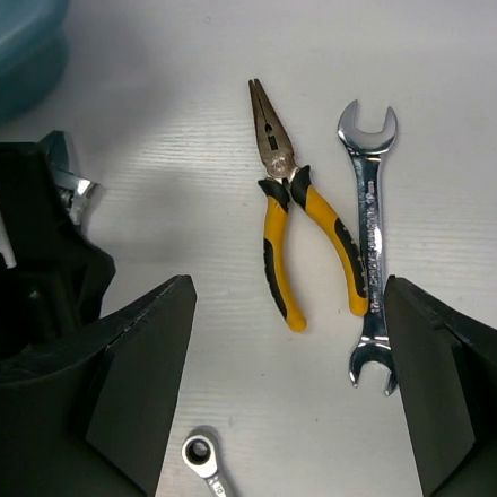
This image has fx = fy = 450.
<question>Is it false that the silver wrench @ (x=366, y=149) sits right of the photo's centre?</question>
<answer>no</answer>
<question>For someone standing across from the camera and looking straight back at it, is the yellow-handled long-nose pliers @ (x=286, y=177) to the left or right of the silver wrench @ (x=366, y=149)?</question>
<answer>right</answer>
